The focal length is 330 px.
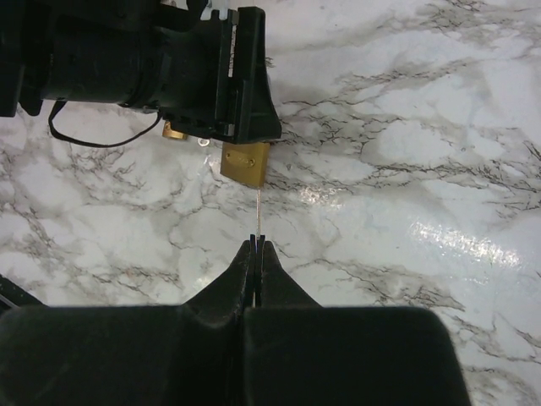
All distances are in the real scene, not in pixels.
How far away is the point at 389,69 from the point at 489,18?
98 mm

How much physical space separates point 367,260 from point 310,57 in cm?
22.2

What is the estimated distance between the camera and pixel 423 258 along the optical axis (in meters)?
0.299

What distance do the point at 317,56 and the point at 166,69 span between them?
0.198 m

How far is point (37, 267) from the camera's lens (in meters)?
0.445

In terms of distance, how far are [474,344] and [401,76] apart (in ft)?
0.832

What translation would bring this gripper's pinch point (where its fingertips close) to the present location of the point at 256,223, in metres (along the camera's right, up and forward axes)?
(-0.011, 0.000, 0.205)

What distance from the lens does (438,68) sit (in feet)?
1.036

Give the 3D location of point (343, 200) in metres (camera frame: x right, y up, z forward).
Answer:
(0.070, 0.004, 0.328)

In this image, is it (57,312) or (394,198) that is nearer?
(57,312)

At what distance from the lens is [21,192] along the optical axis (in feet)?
1.548

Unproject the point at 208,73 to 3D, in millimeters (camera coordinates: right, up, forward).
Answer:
(-47, 96, 242)

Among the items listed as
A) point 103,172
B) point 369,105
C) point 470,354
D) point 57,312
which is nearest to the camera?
point 57,312

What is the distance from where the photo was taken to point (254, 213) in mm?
356

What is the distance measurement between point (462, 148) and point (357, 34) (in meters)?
0.159

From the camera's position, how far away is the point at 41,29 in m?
0.156

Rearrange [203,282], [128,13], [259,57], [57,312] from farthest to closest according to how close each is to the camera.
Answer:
[203,282] → [259,57] → [128,13] → [57,312]

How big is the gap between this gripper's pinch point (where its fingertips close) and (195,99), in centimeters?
14.9

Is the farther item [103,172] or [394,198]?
[103,172]

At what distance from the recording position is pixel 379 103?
12.96 inches

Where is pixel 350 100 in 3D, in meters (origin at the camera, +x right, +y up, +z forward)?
(0.079, 0.107, 0.339)

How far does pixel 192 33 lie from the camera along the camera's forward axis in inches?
9.21

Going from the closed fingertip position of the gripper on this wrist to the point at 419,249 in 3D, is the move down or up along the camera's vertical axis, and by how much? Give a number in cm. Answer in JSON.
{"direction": "down", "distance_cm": 2.2}

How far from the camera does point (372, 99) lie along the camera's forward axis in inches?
13.07

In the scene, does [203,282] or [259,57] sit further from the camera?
[203,282]

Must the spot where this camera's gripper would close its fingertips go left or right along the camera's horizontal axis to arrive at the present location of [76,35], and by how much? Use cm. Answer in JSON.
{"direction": "left", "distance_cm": 9.3}

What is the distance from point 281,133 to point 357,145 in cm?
7.7
